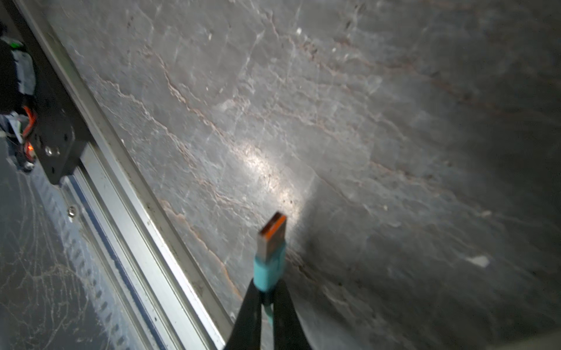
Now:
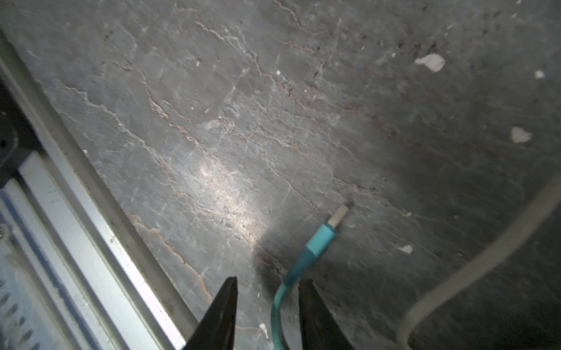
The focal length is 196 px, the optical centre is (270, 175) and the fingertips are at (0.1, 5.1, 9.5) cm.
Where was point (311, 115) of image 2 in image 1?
[341, 81]
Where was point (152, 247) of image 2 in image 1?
[180, 231]
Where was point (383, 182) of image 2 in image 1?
[446, 167]
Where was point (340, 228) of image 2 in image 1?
[379, 226]
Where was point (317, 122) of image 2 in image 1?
[350, 90]
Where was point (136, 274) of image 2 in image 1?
[169, 255]
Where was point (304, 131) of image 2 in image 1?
[332, 104]
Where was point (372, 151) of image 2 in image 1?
[431, 125]
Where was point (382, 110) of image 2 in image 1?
[450, 63]
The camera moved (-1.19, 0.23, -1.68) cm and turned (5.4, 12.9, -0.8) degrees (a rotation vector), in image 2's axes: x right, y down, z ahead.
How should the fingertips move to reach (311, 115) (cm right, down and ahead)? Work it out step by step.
Same point in image 1: (341, 81)
Lens distortion: small
Corrected for the turn = (341, 81) rotated by (-5.4, -12.9, 0.8) degrees = (293, 108)
Parallax in x = 293 − 311 = -18 px
Pixels from centre = 293 − 270 = 23 px
Depth = (focal length × move right − pixels from centre × move ahead) / parallax = (196 × (-1.19) − 23 × (-1.68)) / (-18) = (-233.24 − (-38.64)) / (-18) = -194.6 / (-18) = 10.8 cm
Right of the camera ≈ 2.3 cm
Down from the camera ≈ -3.1 cm
From the fingertips = (right, down, depth) − fingertips = (2.3, -3.1, 10.8) − (0.1, 5.1, 9.5) = (2.2, -8.2, 1.3) cm
If I closed now, would that point be between the fingertips? no
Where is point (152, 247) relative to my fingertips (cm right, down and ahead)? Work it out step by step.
Same point in image 1: (180, 231)
Lens distortion: small
Corrected for the turn = (180, 231) rotated by (-5.4, -12.9, 0.8) degrees = (113, 260)
Parallax in x = 113 − 152 = -39 px
Pixels from centre = 113 − 270 = -157 px
Depth = (focal length × move right − pixels from centre × move ahead) / parallax = (196 × (-1.19) − (-157) × (-1.68)) / (-39) = (-233.24 − 263.76) / (-39) = -497 / (-39) = 12.7 cm
Right of the camera ≈ -7.6 cm
Down from the camera ≈ 4.4 cm
From the fingertips = (right, down, depth) − fingertips = (-7.6, 4.4, 12.7) − (0.1, 5.1, 9.5) = (-7.7, -0.7, 3.2) cm
If I closed now, would that point be between the fingertips? no
